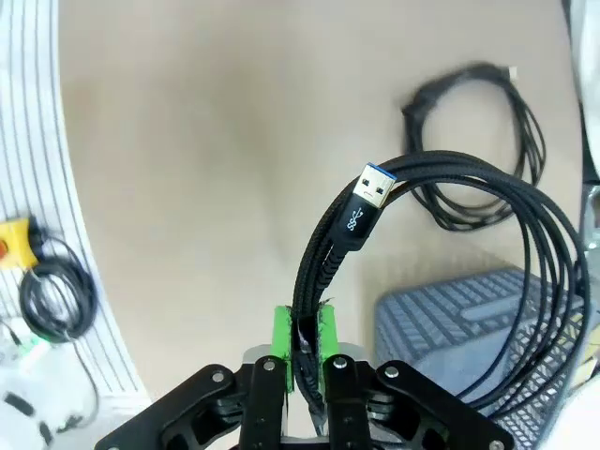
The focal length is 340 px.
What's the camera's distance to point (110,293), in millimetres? 321 mm.
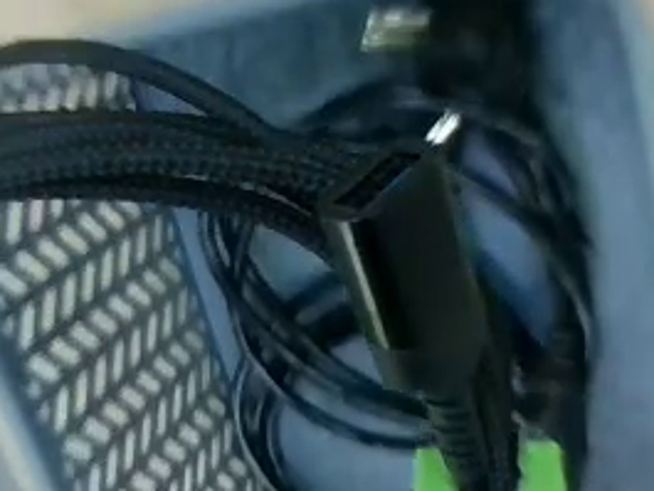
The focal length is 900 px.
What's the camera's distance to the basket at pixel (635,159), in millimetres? 308 mm.
